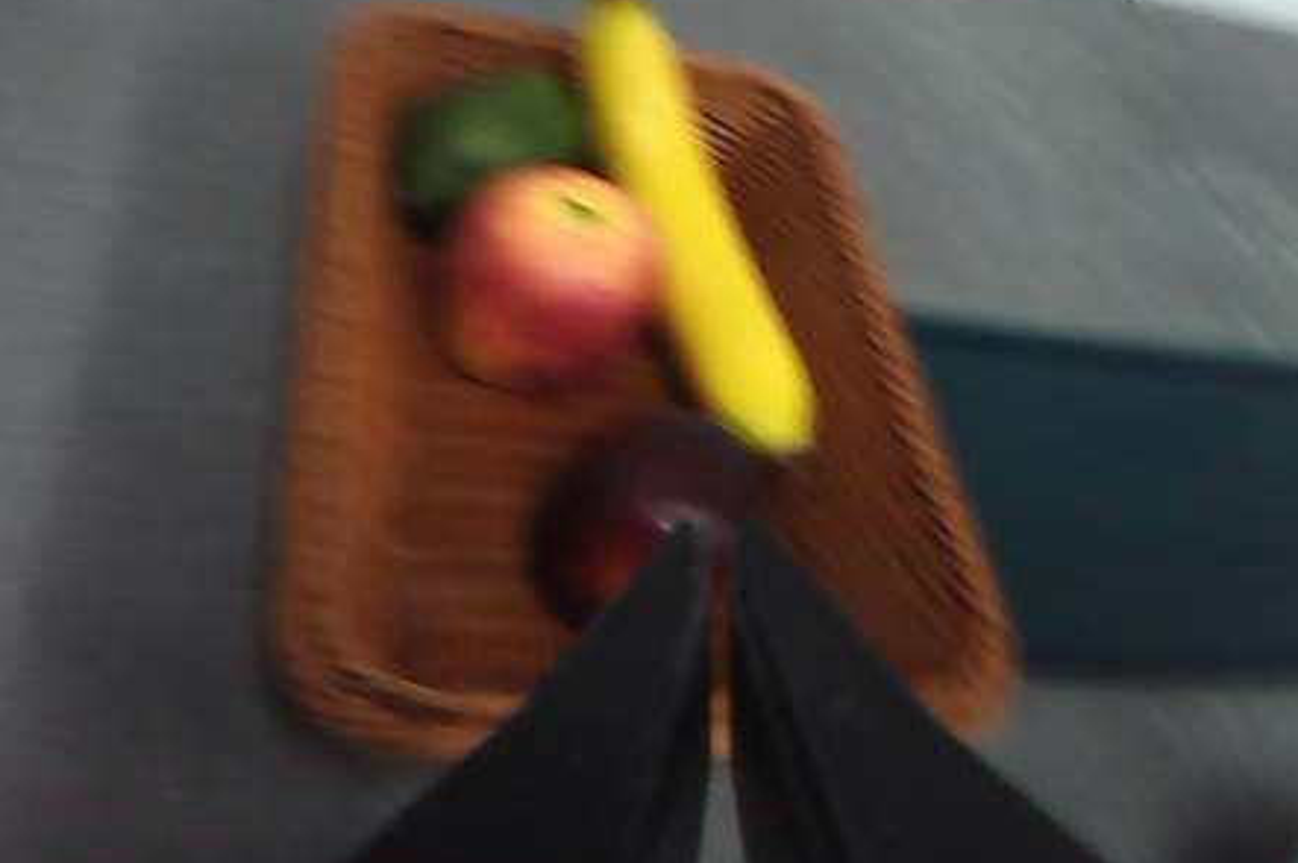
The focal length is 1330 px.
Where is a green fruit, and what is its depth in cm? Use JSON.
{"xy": [491, 133], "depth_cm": 45.5}
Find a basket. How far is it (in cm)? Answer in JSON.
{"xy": [359, 532], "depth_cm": 35.0}
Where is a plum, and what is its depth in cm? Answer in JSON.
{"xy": [632, 503], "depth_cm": 35.1}
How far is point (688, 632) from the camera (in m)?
0.100
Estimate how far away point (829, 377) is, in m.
0.458
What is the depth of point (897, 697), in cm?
8.9
